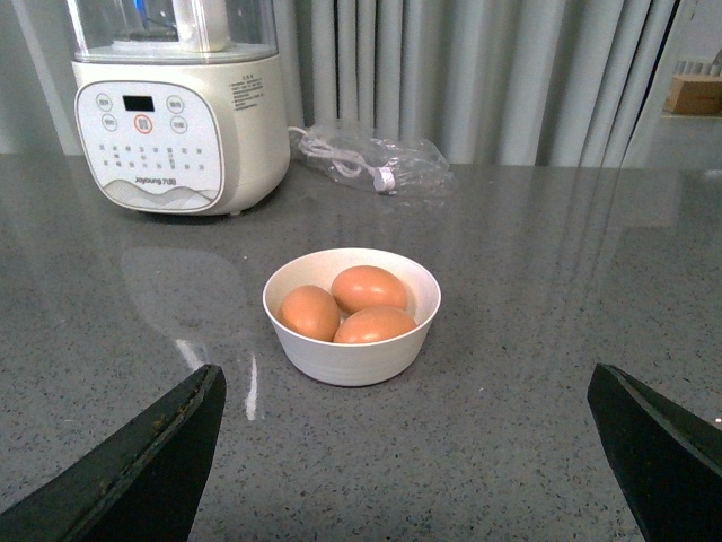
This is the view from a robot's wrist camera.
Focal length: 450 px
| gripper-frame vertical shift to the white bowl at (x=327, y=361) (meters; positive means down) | 0.11 |
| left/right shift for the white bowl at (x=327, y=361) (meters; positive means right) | -0.03 |
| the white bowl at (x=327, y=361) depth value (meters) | 0.27 |
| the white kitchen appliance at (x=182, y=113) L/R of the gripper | left |
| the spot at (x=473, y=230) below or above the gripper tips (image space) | above |
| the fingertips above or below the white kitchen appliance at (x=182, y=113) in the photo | below |
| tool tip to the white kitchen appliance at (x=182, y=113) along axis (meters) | 0.37 |
